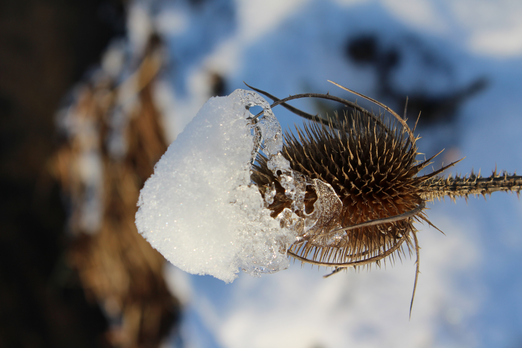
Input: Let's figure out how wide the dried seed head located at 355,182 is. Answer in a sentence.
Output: The physical width of the dried seed head located at 355,182 comes out to 0.04 m.
